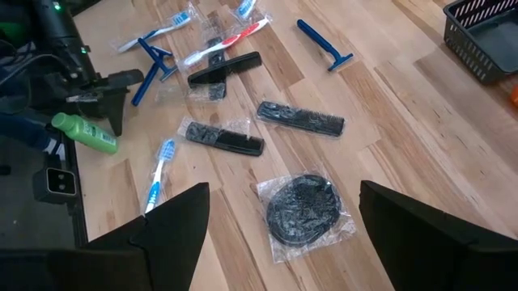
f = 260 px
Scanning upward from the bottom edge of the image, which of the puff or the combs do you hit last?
The combs.
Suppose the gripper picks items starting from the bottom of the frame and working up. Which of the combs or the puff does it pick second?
The combs.
